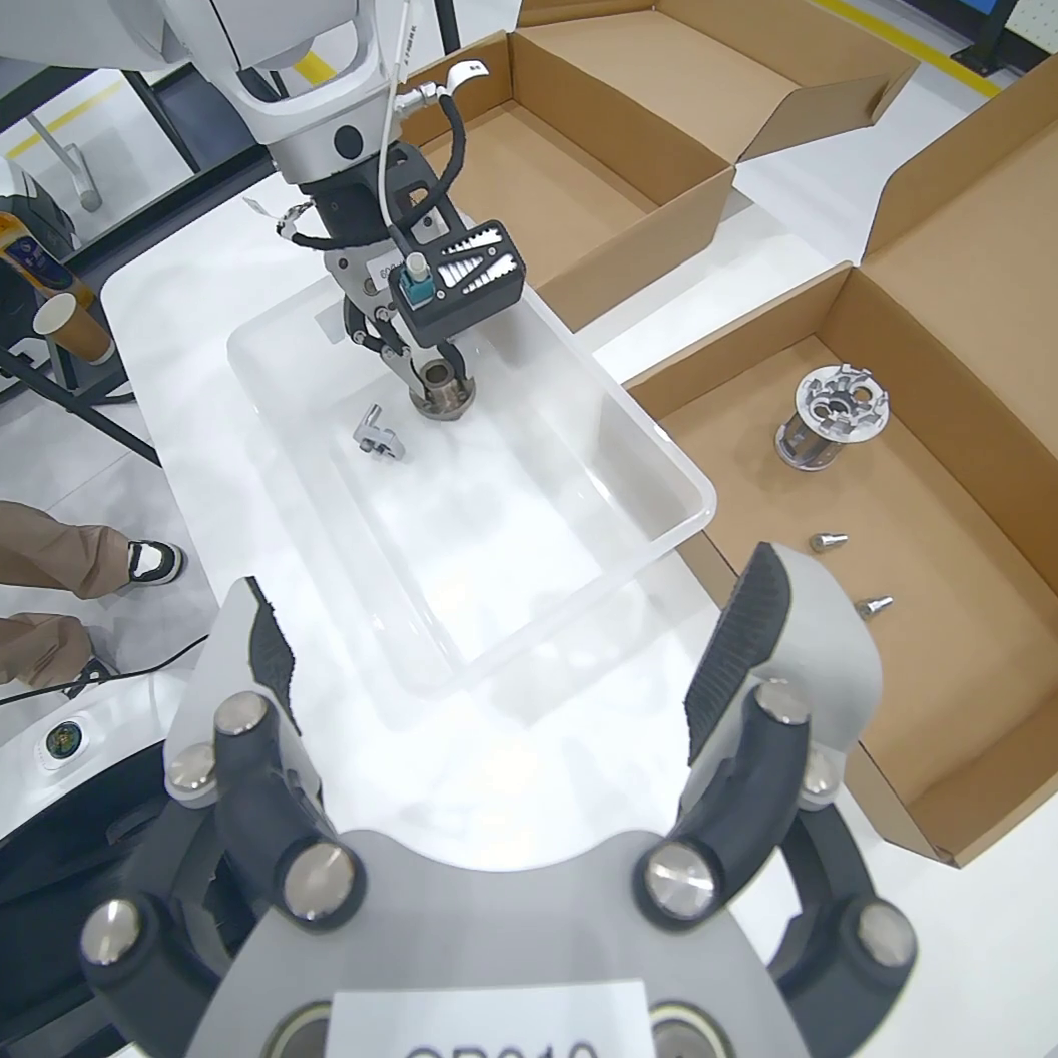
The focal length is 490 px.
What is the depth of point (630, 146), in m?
0.441
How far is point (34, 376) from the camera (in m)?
0.712
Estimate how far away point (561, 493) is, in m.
0.369
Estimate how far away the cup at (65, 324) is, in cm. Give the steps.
Physical size ≈ 12.0 cm
Edge pixels: (44, 302), (100, 363)
Apparent size = √((100 − 44)² + (363 − 302)²) = 83 px
Distance = focal length × physical size ÷ apparent size = 490 × 12.0 ÷ 83 = 70.8 cm
